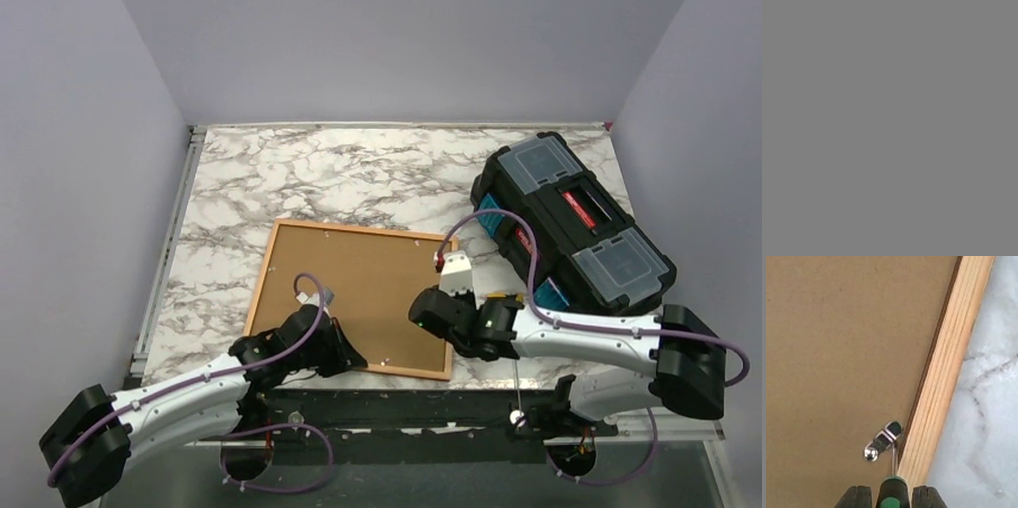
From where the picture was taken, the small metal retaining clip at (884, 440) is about 207 millimetres away.
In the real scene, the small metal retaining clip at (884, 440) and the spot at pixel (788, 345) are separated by 62 millimetres, point to point.
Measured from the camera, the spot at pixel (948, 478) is 217 millimetres away.
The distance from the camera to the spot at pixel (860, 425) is 208 millimetres.
